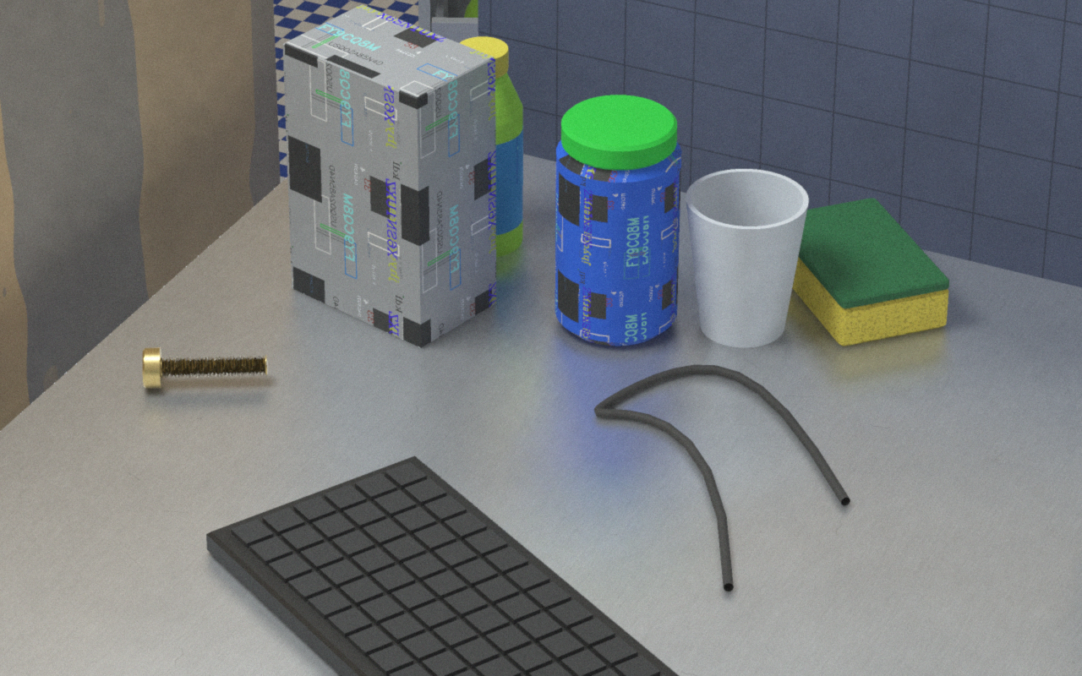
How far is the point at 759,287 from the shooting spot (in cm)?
206.3

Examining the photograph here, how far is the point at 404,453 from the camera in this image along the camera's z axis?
1995 millimetres

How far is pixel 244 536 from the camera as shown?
189.7 cm

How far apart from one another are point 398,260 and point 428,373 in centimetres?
6.6

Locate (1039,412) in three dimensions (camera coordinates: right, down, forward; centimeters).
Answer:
(27.6, 4.1, 203.2)

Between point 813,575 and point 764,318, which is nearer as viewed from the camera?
point 813,575

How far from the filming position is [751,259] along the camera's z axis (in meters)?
2.05

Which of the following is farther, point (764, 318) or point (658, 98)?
point (658, 98)

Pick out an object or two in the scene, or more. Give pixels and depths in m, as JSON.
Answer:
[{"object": "cup", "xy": [745, 253], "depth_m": 2.047}, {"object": "bolt", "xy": [195, 367], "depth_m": 2.045}]

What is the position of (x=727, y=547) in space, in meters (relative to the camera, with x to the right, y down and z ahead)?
(0.097, 0.109, 1.911)

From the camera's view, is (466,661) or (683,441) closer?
(466,661)

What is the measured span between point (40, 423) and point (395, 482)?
21.4 cm

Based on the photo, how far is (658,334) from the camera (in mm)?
2090

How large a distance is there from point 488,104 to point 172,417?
0.25 meters

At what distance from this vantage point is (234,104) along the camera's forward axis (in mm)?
2315

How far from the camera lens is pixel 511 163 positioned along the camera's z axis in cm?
214.9

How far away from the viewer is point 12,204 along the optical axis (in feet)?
6.88

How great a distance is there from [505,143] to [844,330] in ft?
0.75
